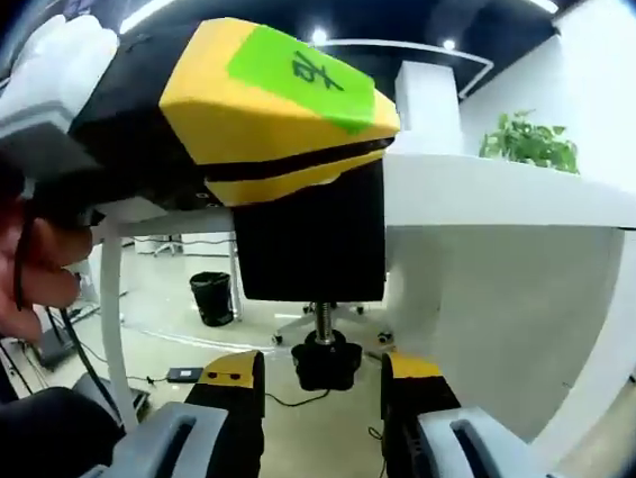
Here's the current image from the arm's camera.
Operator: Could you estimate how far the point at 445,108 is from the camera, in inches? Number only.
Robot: 95.4
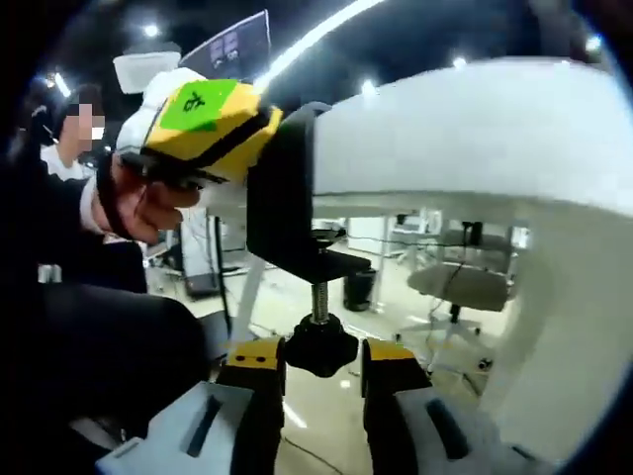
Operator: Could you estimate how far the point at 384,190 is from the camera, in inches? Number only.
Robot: 1.6
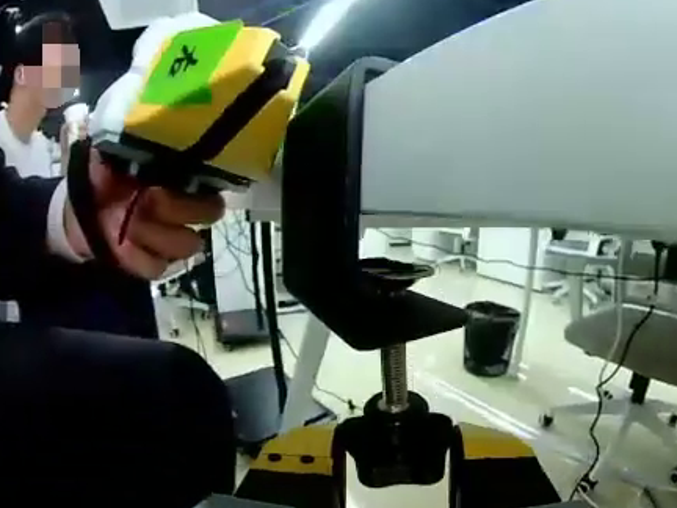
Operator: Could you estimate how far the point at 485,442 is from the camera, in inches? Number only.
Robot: 3.0
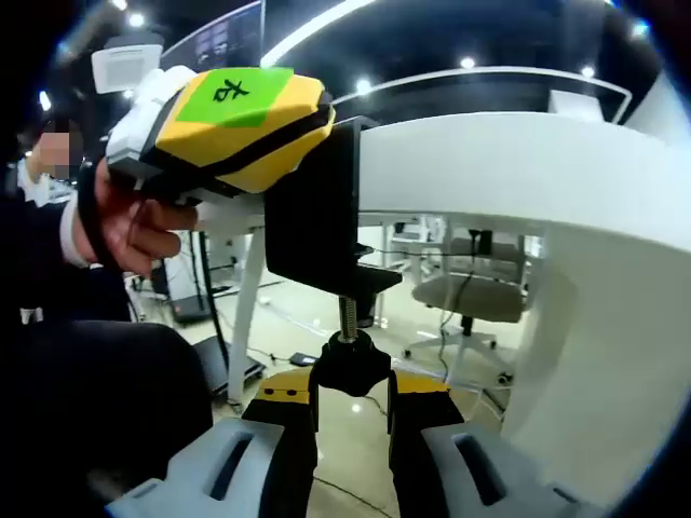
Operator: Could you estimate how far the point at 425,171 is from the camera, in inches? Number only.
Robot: 1.9
